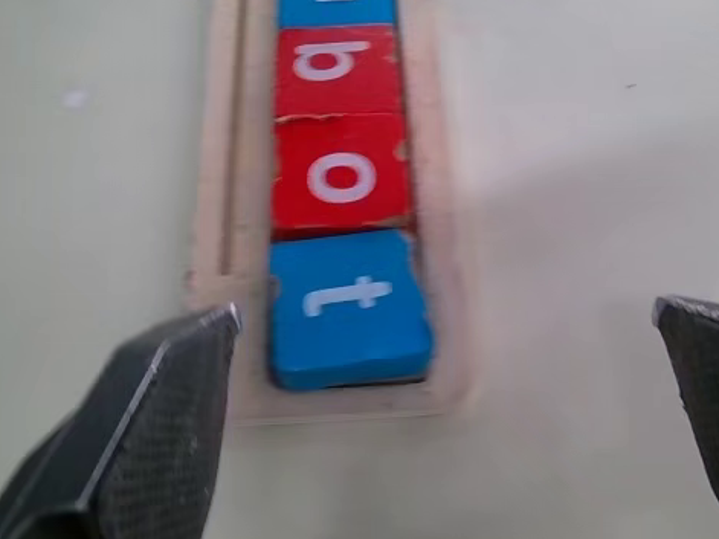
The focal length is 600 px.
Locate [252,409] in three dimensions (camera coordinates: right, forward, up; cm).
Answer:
(-2.0, 11.6, -2.7)

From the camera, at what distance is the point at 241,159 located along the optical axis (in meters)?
0.147

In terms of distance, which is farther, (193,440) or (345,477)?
(345,477)

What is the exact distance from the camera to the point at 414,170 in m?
0.143

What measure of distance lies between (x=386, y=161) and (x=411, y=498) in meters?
0.072

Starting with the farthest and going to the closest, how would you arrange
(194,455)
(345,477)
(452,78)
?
(452,78) → (345,477) → (194,455)

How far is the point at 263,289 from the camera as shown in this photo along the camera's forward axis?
0.422 feet

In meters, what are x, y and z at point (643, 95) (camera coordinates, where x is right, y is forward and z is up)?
(0.075, 0.157, 0.046)

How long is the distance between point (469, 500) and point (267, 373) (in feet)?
0.149

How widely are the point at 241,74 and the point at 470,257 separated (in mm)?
79

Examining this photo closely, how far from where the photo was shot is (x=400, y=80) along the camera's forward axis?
0.510 ft

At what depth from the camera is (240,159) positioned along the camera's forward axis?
0.147 meters

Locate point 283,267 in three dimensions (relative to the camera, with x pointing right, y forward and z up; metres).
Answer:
(-0.015, 0.123, 0.000)

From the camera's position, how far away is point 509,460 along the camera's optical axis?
0.112 meters

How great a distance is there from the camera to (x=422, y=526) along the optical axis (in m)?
0.108

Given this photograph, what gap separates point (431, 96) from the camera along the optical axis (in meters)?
0.154

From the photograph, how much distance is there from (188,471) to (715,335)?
0.073m

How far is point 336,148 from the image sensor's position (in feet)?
0.452

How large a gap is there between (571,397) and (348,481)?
0.152ft

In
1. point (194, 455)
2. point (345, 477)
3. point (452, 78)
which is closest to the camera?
point (194, 455)

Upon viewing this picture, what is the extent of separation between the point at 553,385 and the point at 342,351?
4.3 cm

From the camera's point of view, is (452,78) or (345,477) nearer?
(345,477)

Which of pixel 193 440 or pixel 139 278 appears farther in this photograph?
pixel 139 278
